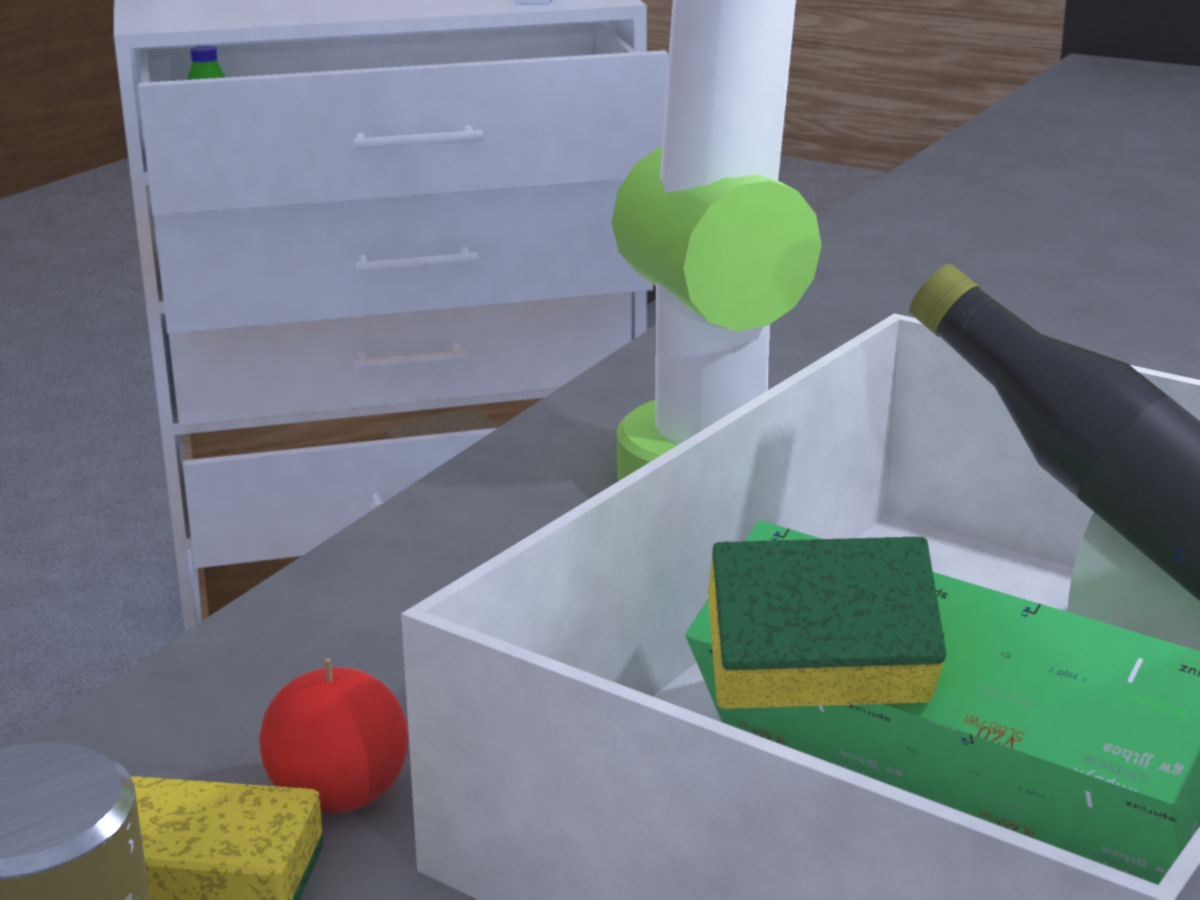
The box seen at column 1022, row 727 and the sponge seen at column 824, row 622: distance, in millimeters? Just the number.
88
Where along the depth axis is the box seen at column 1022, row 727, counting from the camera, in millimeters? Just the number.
713
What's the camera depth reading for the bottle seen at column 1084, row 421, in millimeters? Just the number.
797
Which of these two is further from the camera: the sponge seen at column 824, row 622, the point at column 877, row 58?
point at column 877, row 58
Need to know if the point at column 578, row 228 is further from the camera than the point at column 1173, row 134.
Yes
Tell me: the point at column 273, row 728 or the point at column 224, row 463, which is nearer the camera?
point at column 273, row 728
